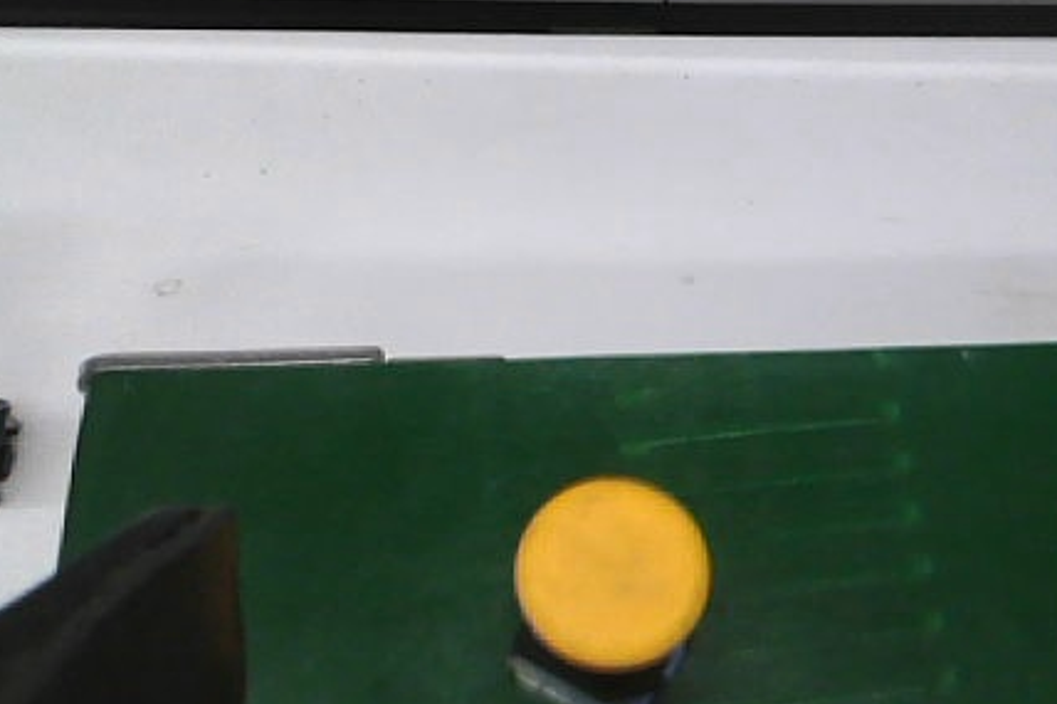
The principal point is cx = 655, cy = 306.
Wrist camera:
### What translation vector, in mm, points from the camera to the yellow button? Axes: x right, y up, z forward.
(-9, -53, 260)

